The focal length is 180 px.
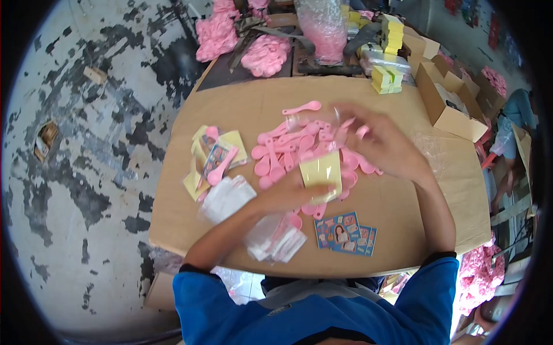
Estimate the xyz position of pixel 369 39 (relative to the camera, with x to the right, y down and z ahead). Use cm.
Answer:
(36.5, -49.1, 45.6)

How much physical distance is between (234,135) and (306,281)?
0.521m

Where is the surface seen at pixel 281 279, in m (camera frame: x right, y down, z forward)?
(0.030, 0.388, 0.534)

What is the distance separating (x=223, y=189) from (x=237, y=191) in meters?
0.038

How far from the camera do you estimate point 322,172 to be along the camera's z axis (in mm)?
250

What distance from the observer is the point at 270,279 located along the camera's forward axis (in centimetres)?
55.5

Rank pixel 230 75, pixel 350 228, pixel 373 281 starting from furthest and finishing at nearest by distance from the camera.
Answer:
pixel 230 75 → pixel 373 281 → pixel 350 228

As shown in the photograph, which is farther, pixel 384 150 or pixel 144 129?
pixel 144 129

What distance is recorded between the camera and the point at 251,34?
66.1 centimetres

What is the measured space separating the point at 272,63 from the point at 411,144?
0.545 metres

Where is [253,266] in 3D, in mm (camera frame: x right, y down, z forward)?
(-39, 197, 318)

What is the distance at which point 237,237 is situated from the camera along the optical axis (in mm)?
296

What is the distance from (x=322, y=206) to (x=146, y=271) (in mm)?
1133

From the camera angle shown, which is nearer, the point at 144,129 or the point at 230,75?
the point at 230,75

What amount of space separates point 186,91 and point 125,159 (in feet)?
2.294

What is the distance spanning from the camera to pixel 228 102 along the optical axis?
0.557 meters

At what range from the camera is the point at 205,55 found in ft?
2.431

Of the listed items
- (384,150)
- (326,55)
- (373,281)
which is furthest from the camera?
(326,55)

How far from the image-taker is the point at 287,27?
2.754 feet

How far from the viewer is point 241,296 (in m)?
0.940

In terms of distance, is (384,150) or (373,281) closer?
(384,150)

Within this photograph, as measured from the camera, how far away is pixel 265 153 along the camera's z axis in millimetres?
440

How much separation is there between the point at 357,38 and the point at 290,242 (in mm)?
706
